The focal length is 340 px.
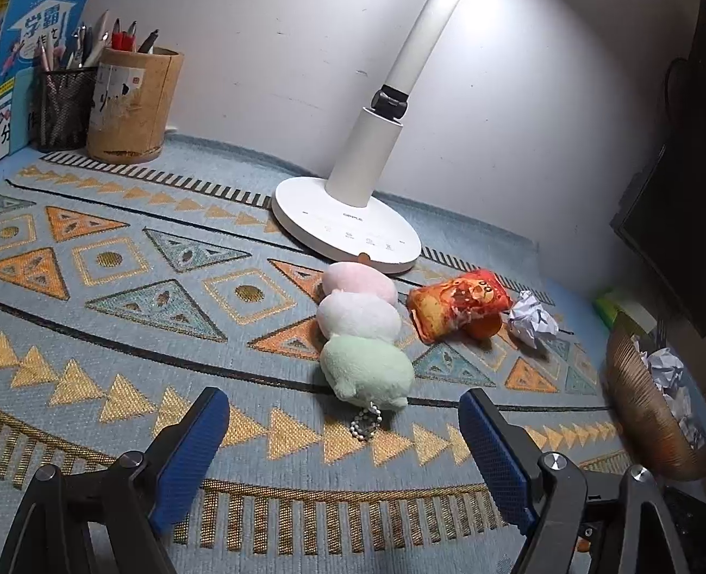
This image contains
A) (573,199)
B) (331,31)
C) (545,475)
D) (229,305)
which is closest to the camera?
(545,475)

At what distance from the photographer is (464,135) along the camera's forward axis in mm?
384

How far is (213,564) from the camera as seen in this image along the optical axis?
0.084 meters

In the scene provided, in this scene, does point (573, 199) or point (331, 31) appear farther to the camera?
point (573, 199)

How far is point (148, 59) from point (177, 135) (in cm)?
13.1

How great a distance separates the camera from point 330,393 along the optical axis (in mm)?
175

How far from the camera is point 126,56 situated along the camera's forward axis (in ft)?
0.653

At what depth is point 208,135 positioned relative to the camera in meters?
0.348

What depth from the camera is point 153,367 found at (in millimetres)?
139

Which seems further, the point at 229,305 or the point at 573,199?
the point at 573,199

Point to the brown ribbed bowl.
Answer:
(644, 417)

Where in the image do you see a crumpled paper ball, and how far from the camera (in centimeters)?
[532, 319], 29.1 centimeters

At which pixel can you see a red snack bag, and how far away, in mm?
(459, 305), 246 mm

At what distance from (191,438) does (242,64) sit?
0.380 m

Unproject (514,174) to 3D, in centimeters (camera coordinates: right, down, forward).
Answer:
(23.3, -16.3, 42.2)

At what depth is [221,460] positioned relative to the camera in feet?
0.396

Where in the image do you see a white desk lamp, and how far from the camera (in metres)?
(350,221), 0.315 metres

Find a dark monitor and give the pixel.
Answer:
(704, 183)

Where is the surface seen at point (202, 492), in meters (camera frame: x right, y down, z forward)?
(-0.060, 0.082, 0.106)

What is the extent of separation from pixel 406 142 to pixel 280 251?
0.764 ft

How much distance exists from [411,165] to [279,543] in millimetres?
411

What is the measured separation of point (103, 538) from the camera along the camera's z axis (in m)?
0.070
